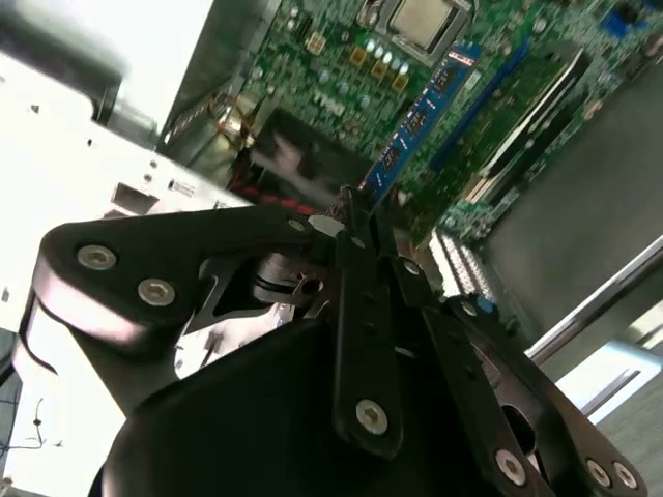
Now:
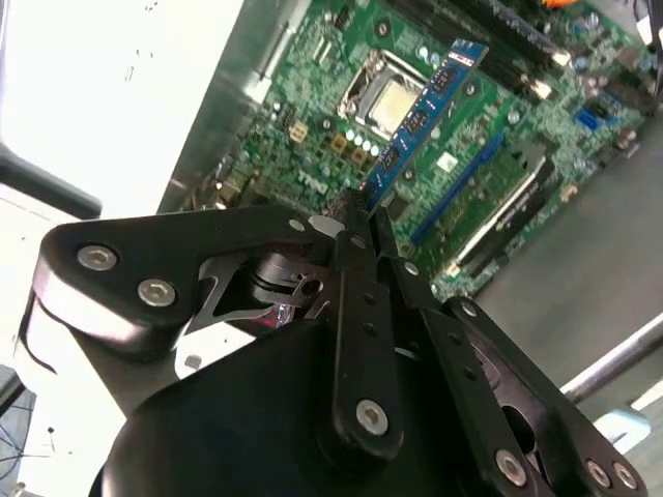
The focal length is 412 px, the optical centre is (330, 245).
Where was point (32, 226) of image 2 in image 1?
[44, 89]
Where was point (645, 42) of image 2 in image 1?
out of view
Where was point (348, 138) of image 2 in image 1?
[368, 50]
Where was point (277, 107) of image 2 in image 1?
[294, 13]
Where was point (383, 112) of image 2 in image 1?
[406, 19]
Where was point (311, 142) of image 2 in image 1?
[328, 57]
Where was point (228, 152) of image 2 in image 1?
[239, 70]
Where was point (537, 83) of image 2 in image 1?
out of view
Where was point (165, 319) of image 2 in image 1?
on the gripper
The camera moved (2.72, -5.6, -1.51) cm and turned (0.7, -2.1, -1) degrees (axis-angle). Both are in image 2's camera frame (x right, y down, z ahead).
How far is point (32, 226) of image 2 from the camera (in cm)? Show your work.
Same point in image 1: (44, 89)
Lens distortion: small
Without the rotation = (44, 89) rotated by (-0.7, 2.1, 1) degrees = (70, 94)
Parallax in y = 94 - 226 = -132 px
Pixels from centre = 94 - 245 = -151 px
Depth = (focal length * move down - pixels from centre * move ahead) / parallax = (412 * (-5.6) - (-151) * (-1.51)) / (-132) = (-2307.2 - 228.01) / (-132) = -2535.21 / (-132) = 19.2 cm
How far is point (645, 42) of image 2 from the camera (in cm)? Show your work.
Same point in image 1: out of view, so can't triangulate
Depth by eye ≈ 26.8 cm
